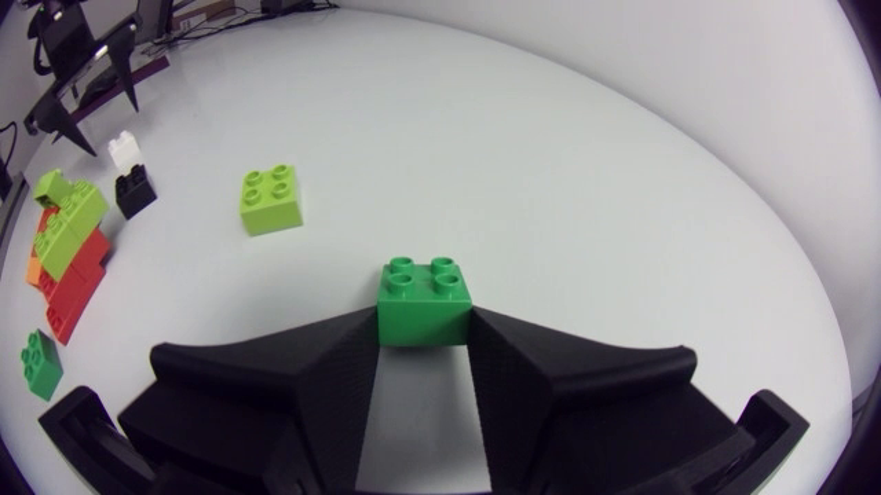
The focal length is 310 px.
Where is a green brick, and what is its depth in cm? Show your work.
Pixel: (426, 299)
Endpoints: (377, 302), (471, 302)
Apparent size = 471 − 377 = 94 px
True size ≈ 3.2 cm
Distance = focal length × true size ÷ apparent size = 310 × 3.2 ÷ 94 = 10.6 cm
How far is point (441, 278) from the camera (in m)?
0.113
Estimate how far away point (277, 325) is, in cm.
12.1
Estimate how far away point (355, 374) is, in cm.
7.4
